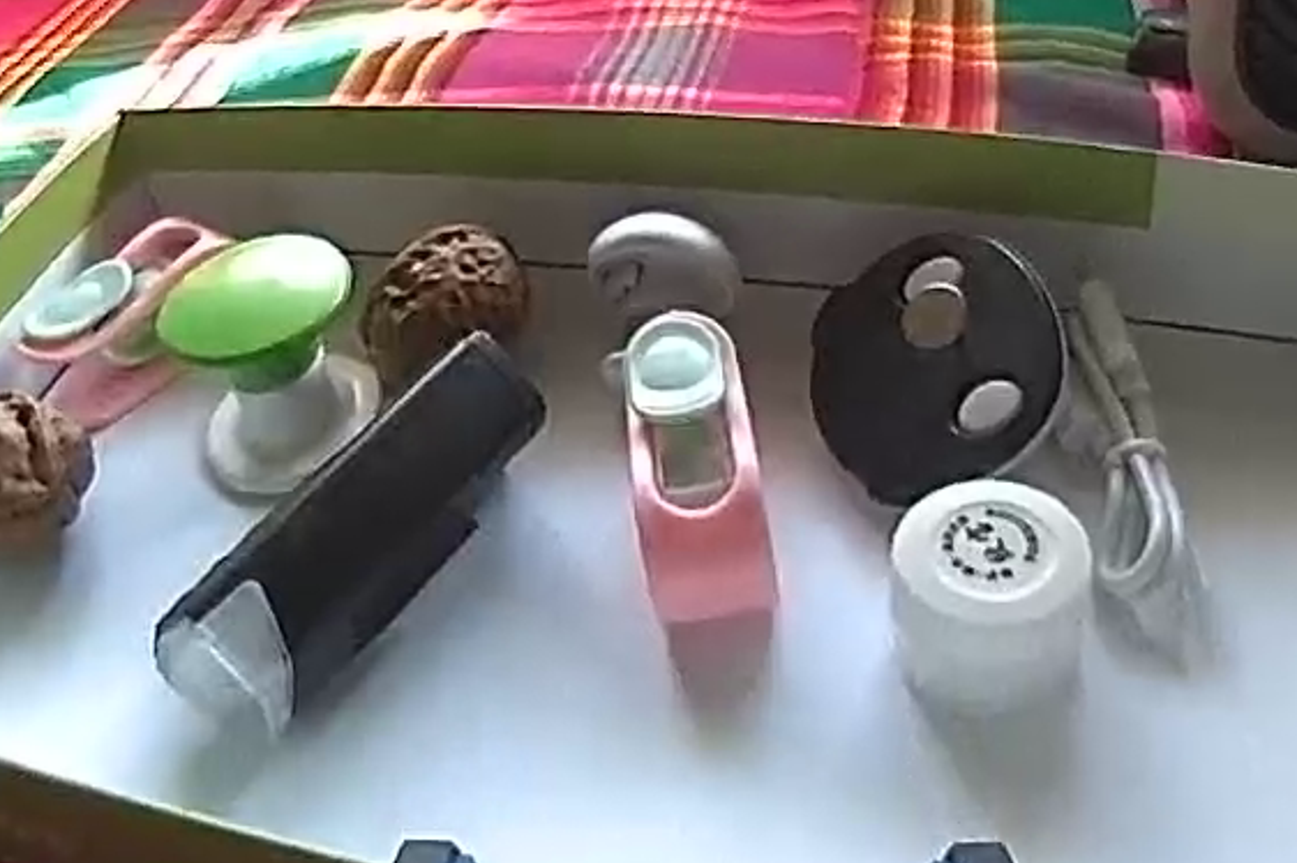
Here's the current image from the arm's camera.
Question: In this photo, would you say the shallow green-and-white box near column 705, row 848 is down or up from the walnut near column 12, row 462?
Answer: down

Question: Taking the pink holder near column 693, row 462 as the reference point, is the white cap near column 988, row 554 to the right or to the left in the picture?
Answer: right

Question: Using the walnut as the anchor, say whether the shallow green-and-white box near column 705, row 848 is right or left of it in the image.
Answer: right

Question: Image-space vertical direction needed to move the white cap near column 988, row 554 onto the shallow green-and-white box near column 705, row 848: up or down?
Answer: down

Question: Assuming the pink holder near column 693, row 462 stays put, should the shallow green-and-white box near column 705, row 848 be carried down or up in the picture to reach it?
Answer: up

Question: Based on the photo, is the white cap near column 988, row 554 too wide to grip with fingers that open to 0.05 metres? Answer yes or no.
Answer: no

